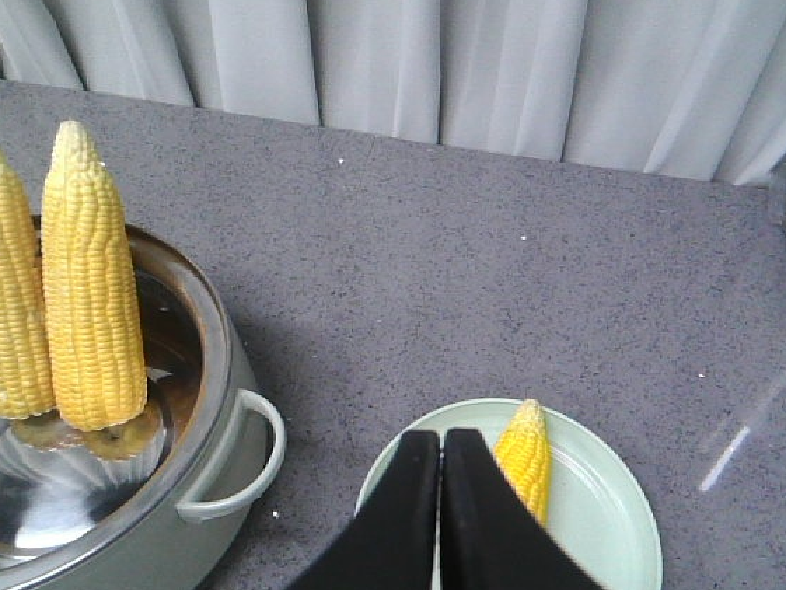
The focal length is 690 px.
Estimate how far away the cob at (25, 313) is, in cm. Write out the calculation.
True size ≈ 13.4 cm
Endpoints: (25, 192), (25, 416)
Apparent size = 416 - 192 = 224 px
Distance from the camera = focal length × true size / apparent size = 690 × 13.4 / 224 = 41.3 cm
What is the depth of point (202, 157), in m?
0.687
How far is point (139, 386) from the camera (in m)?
0.429
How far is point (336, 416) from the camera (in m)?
0.521
